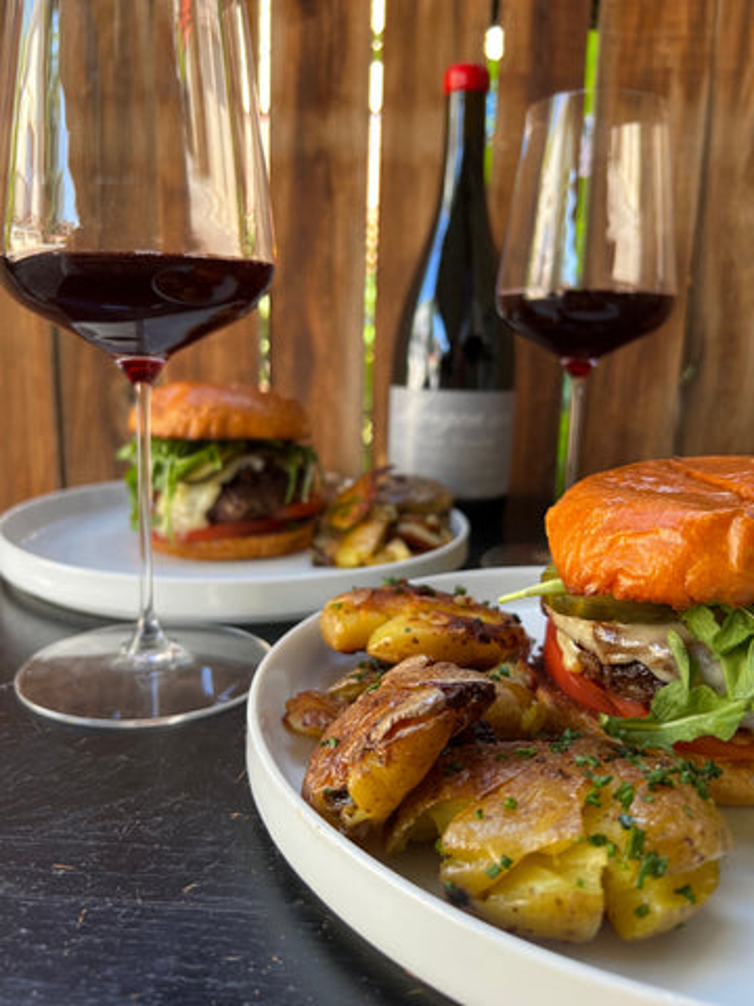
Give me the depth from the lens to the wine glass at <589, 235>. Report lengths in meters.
0.598 m, roughly.
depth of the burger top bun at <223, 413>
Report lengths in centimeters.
It's 61.1 cm away.
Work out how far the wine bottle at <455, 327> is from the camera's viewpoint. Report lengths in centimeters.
Estimated at 73.5 cm.
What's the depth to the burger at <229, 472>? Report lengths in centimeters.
Close to 63.1 cm.
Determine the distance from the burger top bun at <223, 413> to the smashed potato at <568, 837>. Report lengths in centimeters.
roughly 34.1 cm
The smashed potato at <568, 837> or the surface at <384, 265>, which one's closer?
The smashed potato at <568, 837> is nearer the lens.
